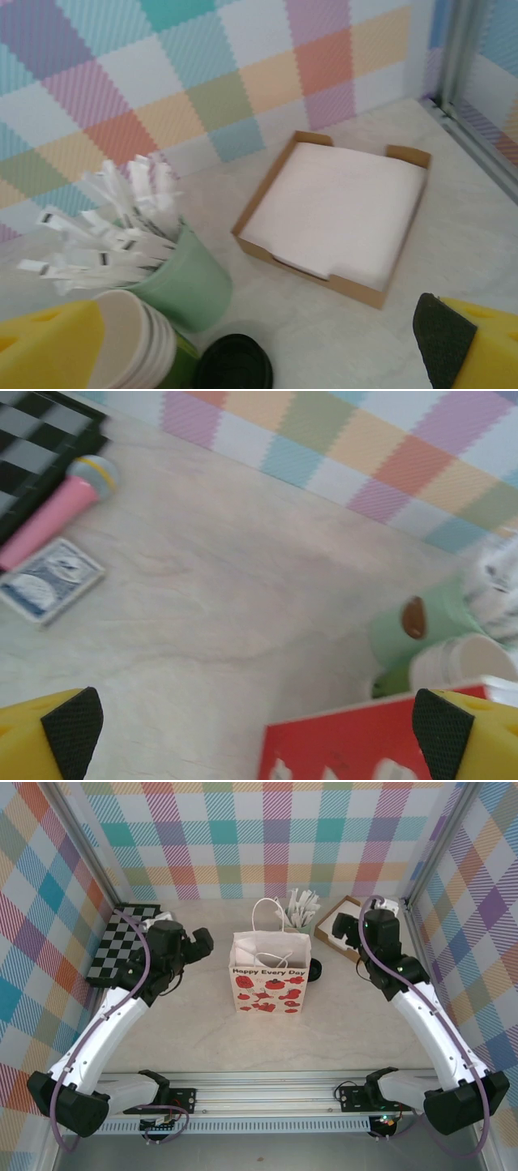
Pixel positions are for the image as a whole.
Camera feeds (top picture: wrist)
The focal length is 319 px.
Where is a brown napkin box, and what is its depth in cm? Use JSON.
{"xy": [336, 214], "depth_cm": 42.2}
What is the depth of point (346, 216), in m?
0.42
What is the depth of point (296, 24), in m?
0.45
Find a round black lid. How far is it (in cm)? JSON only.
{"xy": [235, 366], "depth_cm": 36.0}
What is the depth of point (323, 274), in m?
0.38
